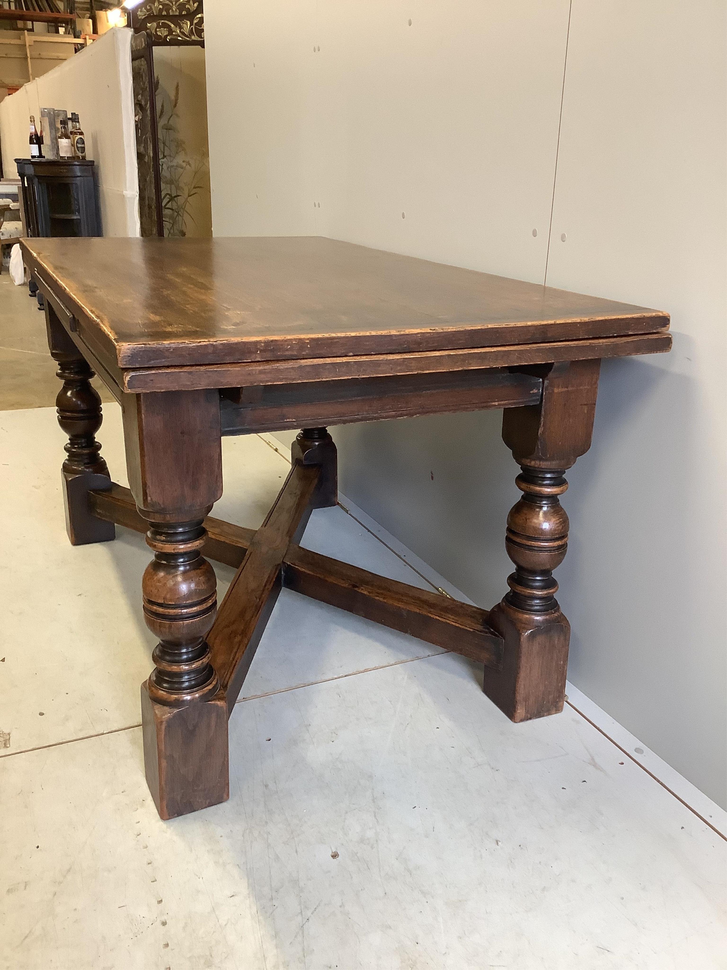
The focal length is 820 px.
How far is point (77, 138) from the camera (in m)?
5.430
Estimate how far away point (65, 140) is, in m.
5.449
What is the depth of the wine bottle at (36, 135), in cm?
555.9
